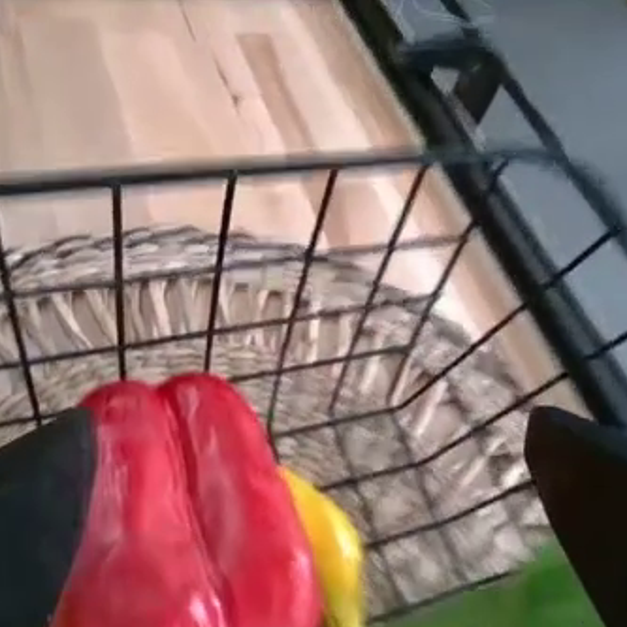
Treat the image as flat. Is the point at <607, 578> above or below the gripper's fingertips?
Below
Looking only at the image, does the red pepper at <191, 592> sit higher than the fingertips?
No
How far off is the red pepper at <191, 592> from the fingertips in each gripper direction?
Left by 27mm, down by 47mm, forward by 11mm
